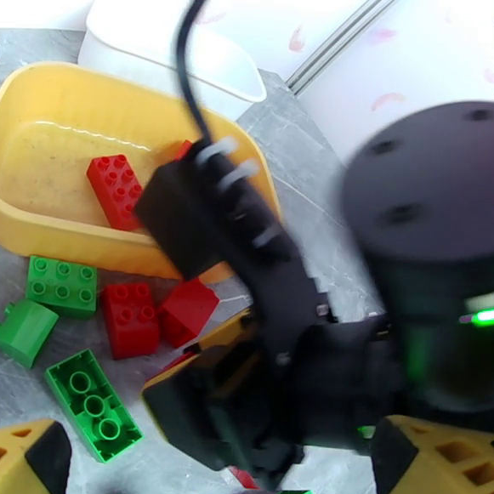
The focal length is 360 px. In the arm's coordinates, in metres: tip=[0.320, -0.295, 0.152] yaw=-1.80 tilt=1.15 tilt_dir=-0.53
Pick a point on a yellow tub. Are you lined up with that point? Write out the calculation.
Yellow tub: pixel (20, 225)
Spot straight below the gripper: (103, 451)
Gap right in the image ≈ -0.077 m
Gap up in the image ≈ 0.106 m
Image right, in the arm's axes = (cos(yaw), sin(yaw)) = (cos(-1.80), sin(-1.80)) = (-0.227, -0.974)
Image up, in the arm's axes = (-sin(yaw), cos(yaw)) = (0.974, -0.227)
Move = gap right · image right + gap up · image up = -0.077 · (-0.227, -0.974) + 0.106 · (0.974, -0.227) = (0.121, 0.051) m
New position = tip + move = (0.320, -0.295) + (0.121, 0.051) = (0.441, -0.244) m
Length of the move = √(0.121² + 0.051²) = 0.131 m
Lined up (within 0.02 m)? 0.131 ≥ 0.02, so no
